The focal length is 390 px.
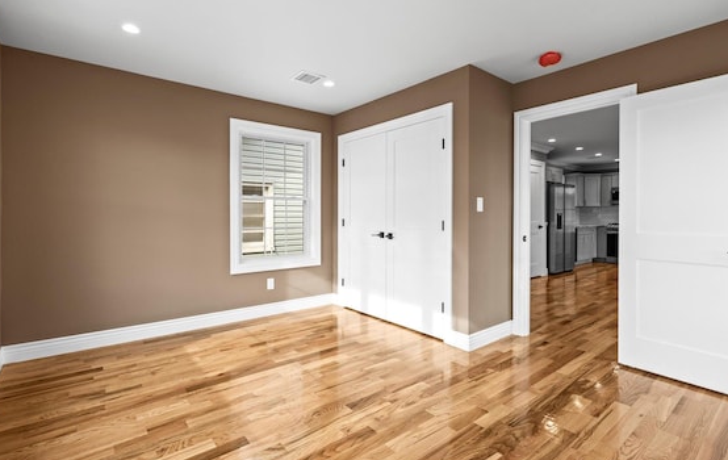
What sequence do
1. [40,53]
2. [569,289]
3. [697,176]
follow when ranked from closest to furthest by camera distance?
[697,176] < [40,53] < [569,289]

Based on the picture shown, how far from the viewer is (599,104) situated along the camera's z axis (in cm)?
310

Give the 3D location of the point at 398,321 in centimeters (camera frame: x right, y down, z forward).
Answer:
(36, 95, 406)

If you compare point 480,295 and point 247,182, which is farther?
point 247,182

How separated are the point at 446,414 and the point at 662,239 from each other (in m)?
1.95

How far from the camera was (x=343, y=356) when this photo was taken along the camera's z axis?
10.4 feet

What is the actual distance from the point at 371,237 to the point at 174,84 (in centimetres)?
252

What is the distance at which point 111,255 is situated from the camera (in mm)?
3402

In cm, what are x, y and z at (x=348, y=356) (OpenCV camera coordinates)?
(-13, 103, 319)

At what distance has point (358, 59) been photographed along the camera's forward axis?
10.5ft

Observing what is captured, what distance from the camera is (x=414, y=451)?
1.92 metres

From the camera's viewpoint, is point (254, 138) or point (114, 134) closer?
point (114, 134)

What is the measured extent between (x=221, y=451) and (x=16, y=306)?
7.64 ft

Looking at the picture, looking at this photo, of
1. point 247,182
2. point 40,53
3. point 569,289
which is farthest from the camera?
point 569,289

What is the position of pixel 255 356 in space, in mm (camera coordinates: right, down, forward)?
(-885, 1030, 3175)

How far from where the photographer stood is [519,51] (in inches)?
118

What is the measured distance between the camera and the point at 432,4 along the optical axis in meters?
2.36

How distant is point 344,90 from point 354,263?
1979 mm

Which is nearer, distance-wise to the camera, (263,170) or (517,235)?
(517,235)

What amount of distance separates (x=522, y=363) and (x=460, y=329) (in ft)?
1.80

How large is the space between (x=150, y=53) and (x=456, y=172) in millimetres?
2704

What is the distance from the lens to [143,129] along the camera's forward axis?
3.53 m

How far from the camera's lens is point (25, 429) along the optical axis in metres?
2.11
